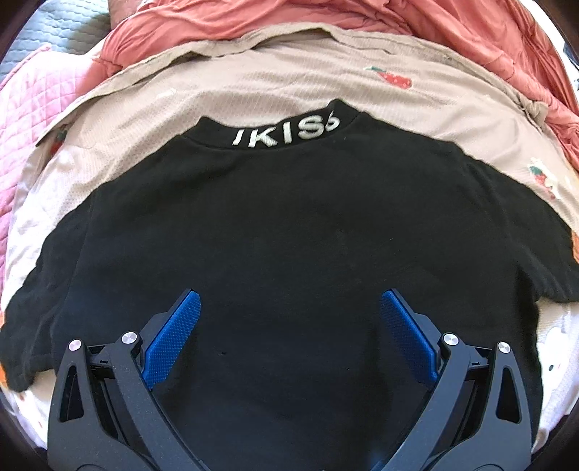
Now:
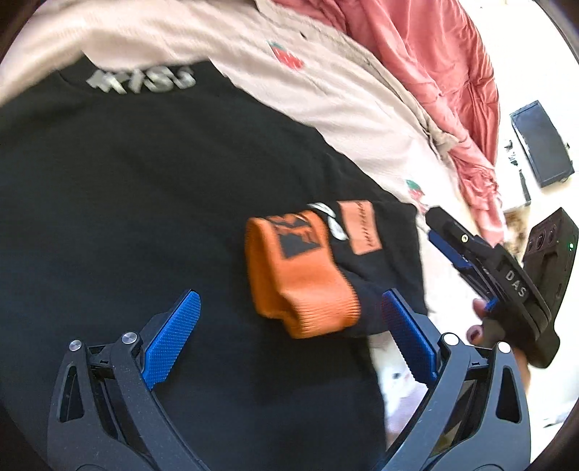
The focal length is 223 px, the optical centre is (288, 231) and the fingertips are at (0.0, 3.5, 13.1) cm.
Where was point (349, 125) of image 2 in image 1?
[470, 129]
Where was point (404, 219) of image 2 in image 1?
[543, 210]
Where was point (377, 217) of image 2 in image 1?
[522, 213]
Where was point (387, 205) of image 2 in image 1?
[526, 200]
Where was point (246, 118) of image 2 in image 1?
[402, 149]
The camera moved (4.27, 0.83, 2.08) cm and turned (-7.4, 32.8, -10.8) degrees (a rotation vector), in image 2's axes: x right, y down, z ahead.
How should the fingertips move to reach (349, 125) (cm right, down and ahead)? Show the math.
In image 1: (470, 129)
Lens distortion: too large to triangulate
Estimated depth ~ 25.8 cm
Right of the camera ~ 7.8 cm
Down from the camera ~ -13.7 cm
Offset = (right, down, depth) - fingertips = (7.8, -13.7, 25.8) - (0.0, 3.5, 13.1) = (7.8, -17.2, 12.7) cm
Would closing now pinch that exact spot? no
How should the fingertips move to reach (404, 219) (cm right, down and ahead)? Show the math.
In image 1: (543, 210)
Lens distortion: too large to triangulate
Estimated depth ~ 21.2 cm
Right of the camera ~ 12.1 cm
Down from the camera ~ -1.2 cm
Offset = (right, down, depth) - fingertips = (12.1, -1.2, 21.2) - (0.0, 3.5, 13.1) = (12.1, -4.7, 8.1) cm
Would closing now pinch that exact spot? no
